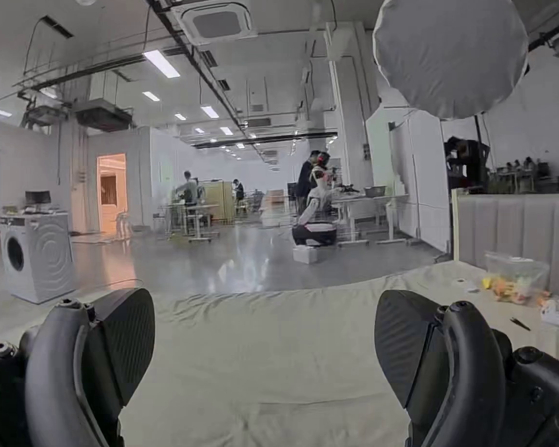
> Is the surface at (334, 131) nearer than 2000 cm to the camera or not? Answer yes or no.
Yes.
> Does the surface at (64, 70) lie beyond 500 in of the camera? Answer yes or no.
No.
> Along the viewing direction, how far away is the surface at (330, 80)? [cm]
The surface at (330, 80) has a depth from the camera of 708.9 cm.
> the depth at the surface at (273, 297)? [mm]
From the viewpoint of this photo, the surface at (273, 297) is 1248 mm away.
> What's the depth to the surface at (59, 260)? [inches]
The surface at (59, 260) appears at a camera distance of 86.6 in.
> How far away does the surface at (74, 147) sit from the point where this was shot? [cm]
The surface at (74, 147) has a depth from the camera of 617.7 cm.
